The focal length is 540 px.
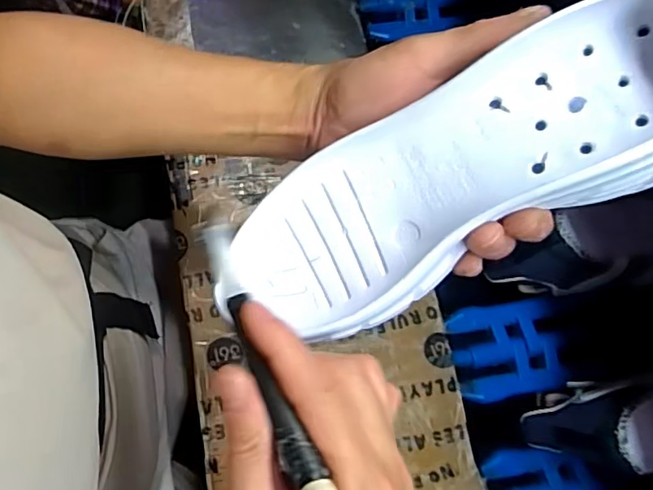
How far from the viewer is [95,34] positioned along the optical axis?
0.323 metres

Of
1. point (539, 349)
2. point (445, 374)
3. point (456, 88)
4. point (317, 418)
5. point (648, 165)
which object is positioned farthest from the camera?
point (539, 349)

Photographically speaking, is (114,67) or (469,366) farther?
(469,366)

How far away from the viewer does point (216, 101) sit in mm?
330

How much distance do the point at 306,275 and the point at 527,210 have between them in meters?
0.117

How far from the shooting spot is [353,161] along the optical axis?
1.030ft

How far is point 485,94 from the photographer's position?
0.286 m

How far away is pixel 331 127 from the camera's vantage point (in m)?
0.329

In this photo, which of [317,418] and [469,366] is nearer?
[317,418]

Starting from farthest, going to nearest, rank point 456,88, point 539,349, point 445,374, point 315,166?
point 539,349 → point 445,374 → point 315,166 → point 456,88

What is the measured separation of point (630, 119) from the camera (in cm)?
26.6

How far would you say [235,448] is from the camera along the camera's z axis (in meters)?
0.221

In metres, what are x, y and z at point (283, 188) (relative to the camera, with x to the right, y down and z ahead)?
(-0.026, -0.033, 0.322)

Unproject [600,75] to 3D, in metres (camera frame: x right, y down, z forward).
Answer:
(0.119, -0.077, 0.271)

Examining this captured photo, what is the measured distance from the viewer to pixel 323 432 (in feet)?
0.703

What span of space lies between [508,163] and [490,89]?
37 mm

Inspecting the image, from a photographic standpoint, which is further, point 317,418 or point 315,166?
point 315,166

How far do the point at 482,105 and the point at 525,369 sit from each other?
400 millimetres

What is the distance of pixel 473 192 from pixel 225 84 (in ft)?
0.518

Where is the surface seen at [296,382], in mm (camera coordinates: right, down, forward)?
(-13, 55, 221)

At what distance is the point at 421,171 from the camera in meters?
0.306

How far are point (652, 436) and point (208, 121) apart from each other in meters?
0.461

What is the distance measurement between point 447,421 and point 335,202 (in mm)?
314
